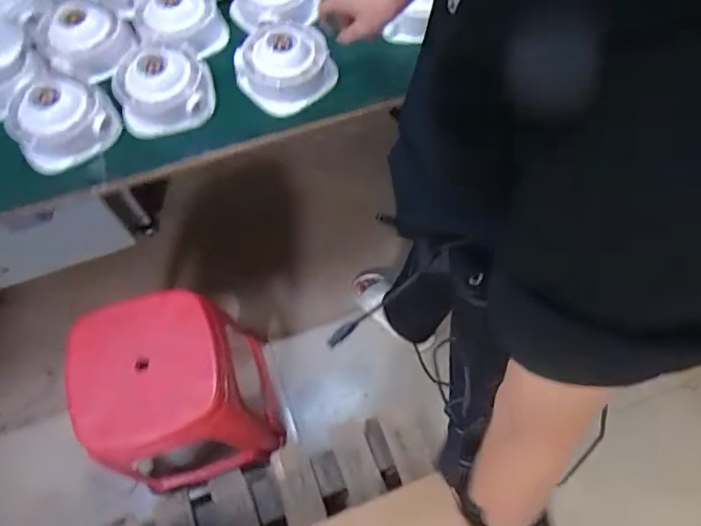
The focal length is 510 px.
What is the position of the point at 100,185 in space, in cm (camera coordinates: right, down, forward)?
(-35.3, -11.0, 71.5)

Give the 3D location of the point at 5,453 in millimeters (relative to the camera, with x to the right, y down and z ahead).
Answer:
(-820, 454, 1203)

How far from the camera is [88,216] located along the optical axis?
118.7 centimetres

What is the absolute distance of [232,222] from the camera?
1530 millimetres

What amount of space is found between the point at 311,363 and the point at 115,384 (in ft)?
1.87

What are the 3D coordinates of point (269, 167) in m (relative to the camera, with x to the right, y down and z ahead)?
(-0.261, -0.308, 1.635)

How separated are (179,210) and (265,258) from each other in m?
0.29

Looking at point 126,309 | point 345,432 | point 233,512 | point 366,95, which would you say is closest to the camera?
point 366,95

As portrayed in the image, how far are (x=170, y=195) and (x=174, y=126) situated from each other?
834 mm

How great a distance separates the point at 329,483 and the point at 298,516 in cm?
9.0

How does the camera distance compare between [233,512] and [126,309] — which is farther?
[233,512]

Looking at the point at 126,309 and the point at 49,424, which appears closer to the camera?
the point at 126,309

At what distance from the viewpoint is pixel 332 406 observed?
4.212 ft

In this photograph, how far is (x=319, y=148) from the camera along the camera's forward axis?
5.496 feet

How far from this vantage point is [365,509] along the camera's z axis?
101.3 cm

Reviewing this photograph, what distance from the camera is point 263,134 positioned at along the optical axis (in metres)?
0.77

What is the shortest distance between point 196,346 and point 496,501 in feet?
2.18

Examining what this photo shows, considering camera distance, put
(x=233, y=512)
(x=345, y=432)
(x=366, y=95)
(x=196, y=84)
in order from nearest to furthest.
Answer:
(x=196, y=84) → (x=366, y=95) → (x=233, y=512) → (x=345, y=432)

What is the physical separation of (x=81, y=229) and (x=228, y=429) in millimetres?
591

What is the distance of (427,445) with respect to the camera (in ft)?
3.66

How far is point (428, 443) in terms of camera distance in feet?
3.67

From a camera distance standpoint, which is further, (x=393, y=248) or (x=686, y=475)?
(x=393, y=248)

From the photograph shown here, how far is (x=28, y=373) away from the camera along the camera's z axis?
3.957 ft
